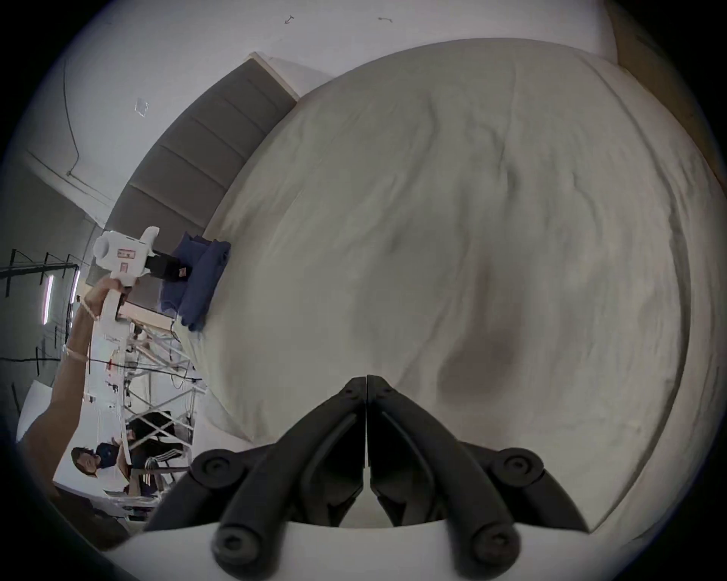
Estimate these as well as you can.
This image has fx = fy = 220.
**Question:** I'm wondering how far the spot at pixel (523, 327) is from the spot at pixel (205, 356).
[A] 17.3 inches
[B] 28.3 inches
[C] 10.6 inches
**Answer:** [A] 17.3 inches

**Question:** Which is the far one, the spot at pixel (456, 130) or the spot at pixel (523, 327)?
[A] the spot at pixel (456, 130)
[B] the spot at pixel (523, 327)
**Answer:** [A] the spot at pixel (456, 130)

**Question:** The spot at pixel (264, 190) and the spot at pixel (385, 323): which of them is farther from the lens?
[A] the spot at pixel (264, 190)
[B] the spot at pixel (385, 323)
**Answer:** [A] the spot at pixel (264, 190)

